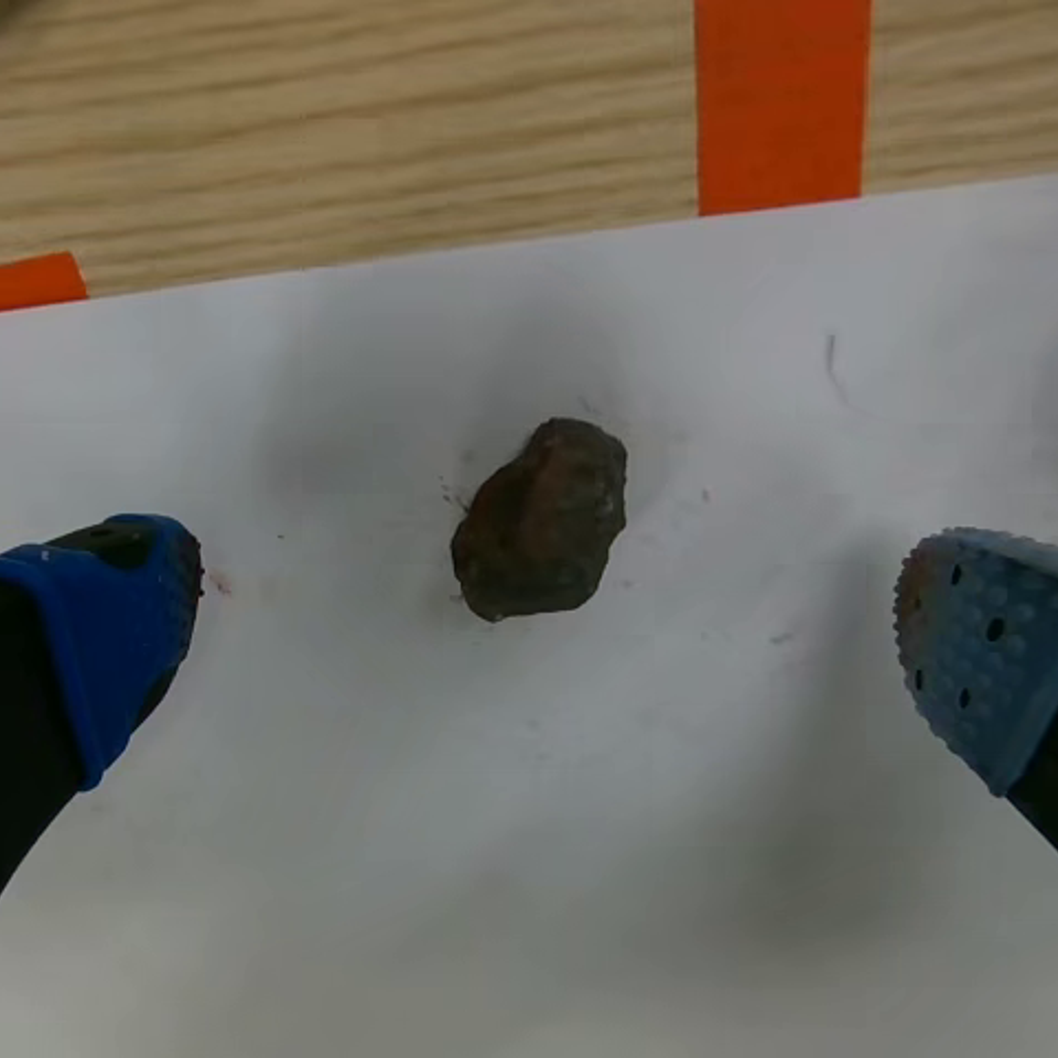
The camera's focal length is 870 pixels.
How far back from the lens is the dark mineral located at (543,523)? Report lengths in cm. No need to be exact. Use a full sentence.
The range from the camera to the dark mineral located at (543,523) is 11 cm.
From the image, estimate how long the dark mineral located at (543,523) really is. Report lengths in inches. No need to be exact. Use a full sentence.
At its longest, the dark mineral located at (543,523) measures roughly 1 in.
